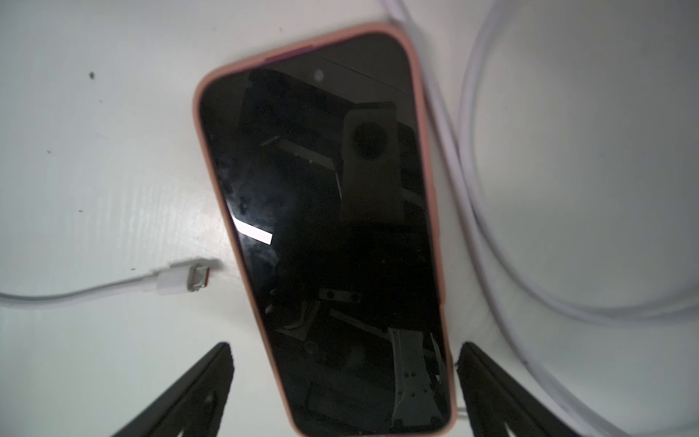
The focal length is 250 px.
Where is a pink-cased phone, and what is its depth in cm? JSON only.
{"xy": [325, 227], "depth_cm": 8.8}
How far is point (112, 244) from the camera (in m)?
0.110
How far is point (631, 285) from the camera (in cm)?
9.3
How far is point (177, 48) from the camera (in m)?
0.088
